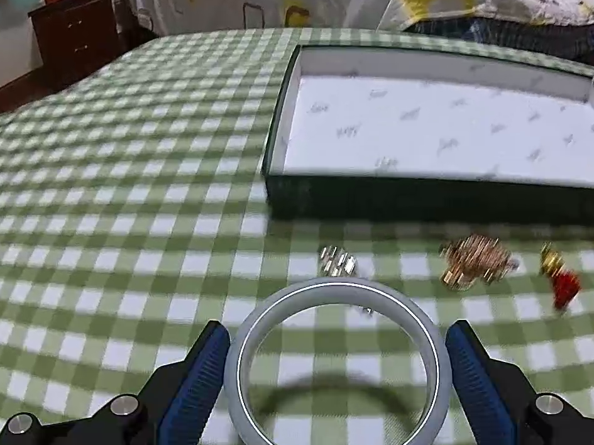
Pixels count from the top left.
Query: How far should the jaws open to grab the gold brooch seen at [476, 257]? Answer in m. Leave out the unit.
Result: 0.024
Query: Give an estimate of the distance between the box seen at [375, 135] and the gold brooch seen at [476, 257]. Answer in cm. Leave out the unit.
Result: 13.3
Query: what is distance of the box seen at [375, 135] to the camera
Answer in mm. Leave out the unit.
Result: 287
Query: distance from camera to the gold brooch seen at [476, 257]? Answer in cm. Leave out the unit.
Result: 19.7
